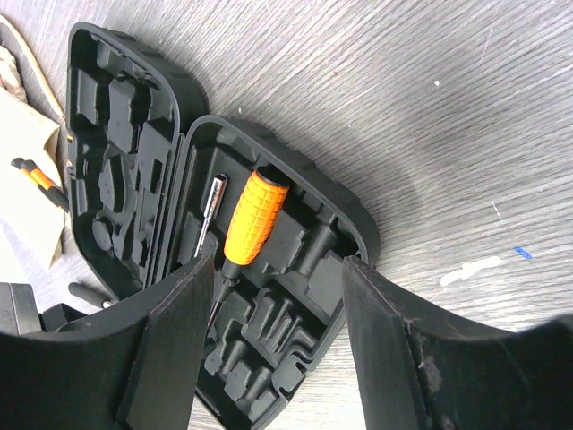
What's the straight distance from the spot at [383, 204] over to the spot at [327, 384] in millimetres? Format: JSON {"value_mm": 151}
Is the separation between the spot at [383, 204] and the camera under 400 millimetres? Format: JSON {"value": true}
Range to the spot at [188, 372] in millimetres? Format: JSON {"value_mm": 111}
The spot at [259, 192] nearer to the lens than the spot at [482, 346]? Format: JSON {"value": false}
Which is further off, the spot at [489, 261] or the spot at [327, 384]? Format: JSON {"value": "spot at [327, 384]"}
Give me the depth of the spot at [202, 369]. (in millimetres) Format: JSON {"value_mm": 334}
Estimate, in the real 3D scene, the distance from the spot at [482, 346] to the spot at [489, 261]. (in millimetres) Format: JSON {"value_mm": 142}
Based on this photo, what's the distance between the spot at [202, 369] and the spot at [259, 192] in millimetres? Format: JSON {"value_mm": 213}
